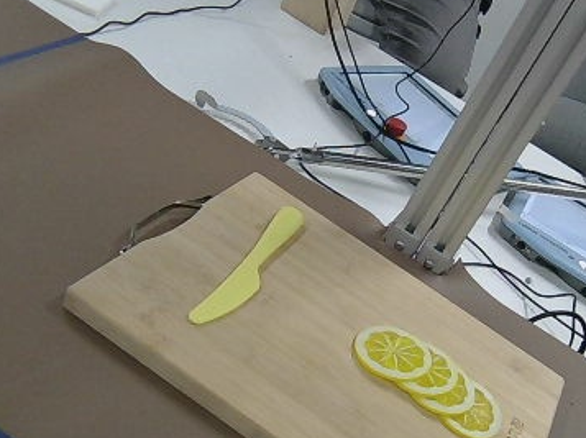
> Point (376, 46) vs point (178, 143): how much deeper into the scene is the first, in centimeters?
75.1 cm
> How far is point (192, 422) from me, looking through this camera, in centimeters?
47.8 cm
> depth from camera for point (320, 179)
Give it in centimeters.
96.1 cm
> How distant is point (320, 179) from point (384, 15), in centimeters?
68.5 cm
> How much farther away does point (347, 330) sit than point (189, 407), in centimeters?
8.3 cm
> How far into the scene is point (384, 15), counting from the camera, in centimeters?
152.7 cm
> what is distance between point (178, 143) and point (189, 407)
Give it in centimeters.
29.6 cm
